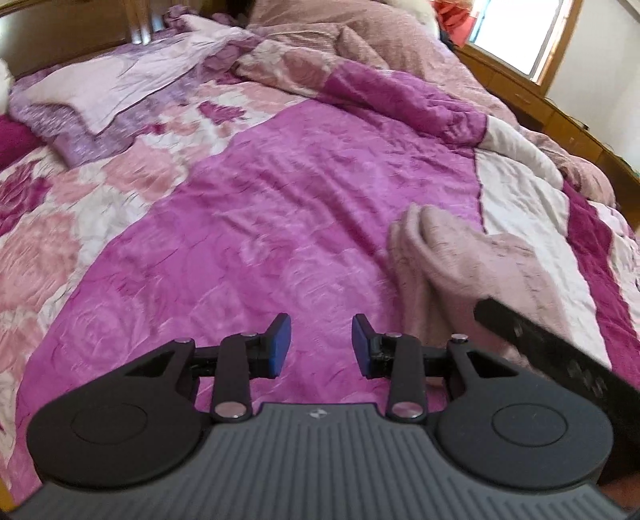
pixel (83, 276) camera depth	0.20 m.
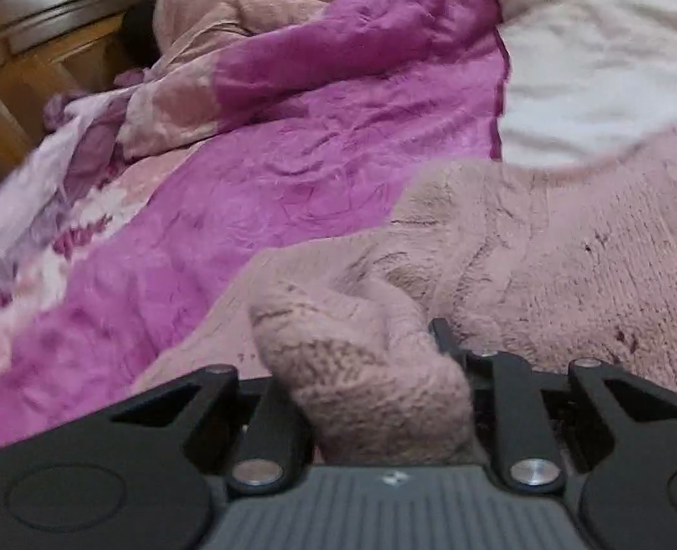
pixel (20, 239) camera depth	0.56 m.
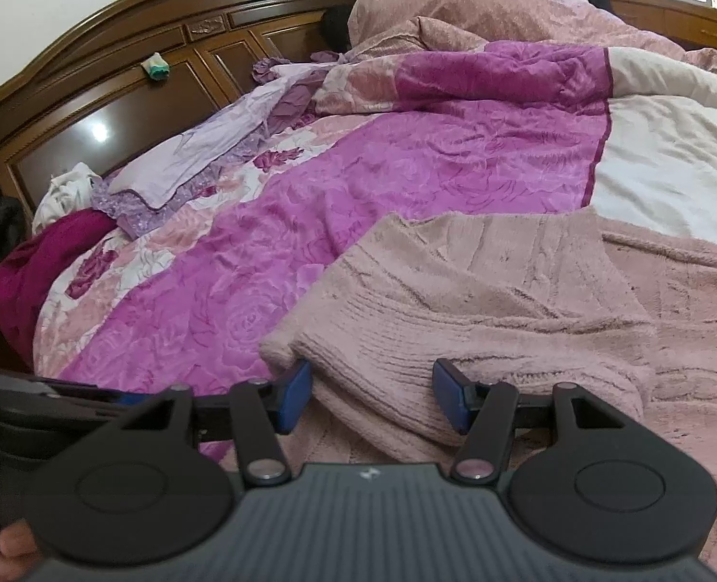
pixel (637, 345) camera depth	0.13 m.
